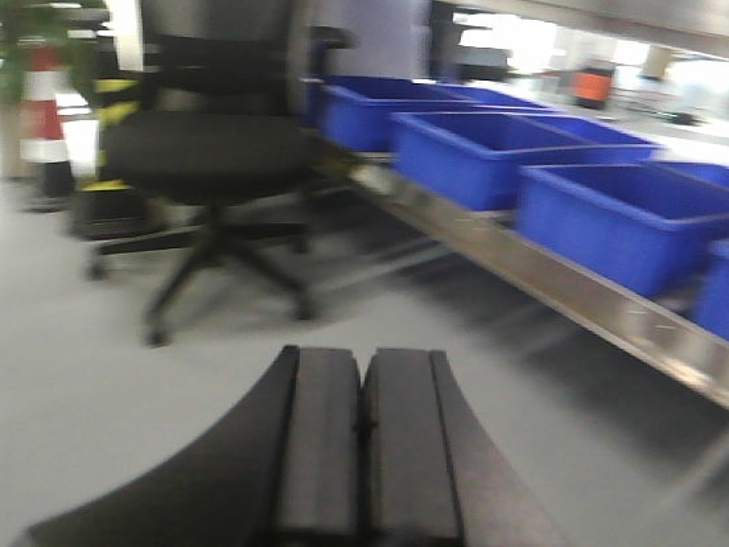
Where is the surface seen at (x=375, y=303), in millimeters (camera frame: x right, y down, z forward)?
(33, 88, 1944)

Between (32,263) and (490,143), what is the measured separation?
4.514 ft

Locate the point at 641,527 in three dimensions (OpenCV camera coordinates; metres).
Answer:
(0.516, 0.475, 1.266)

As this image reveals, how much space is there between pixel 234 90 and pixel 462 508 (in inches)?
78.87

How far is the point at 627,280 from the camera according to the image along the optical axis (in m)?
1.175

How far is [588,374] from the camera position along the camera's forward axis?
1725 millimetres

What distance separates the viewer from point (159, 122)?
166.6cm

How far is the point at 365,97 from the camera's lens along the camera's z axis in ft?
6.814

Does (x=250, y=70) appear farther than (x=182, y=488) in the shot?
Yes

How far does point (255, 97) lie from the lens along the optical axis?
6.500 feet

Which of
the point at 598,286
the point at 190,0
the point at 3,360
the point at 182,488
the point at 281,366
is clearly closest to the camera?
the point at 182,488

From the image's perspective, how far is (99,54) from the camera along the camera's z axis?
6.187 ft

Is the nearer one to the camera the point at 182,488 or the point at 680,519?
the point at 182,488

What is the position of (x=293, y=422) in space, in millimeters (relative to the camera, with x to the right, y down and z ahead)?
(-11, 22, 99)

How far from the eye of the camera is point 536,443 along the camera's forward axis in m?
1.448

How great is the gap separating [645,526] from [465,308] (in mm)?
831

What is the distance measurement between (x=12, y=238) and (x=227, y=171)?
0.973 metres

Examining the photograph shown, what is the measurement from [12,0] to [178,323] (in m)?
1.179

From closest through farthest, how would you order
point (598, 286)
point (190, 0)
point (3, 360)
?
1. point (598, 286)
2. point (3, 360)
3. point (190, 0)

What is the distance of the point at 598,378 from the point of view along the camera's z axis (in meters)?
1.712

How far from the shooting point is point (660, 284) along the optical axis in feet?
3.808

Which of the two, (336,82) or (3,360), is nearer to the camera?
(3,360)

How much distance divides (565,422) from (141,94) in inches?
56.96
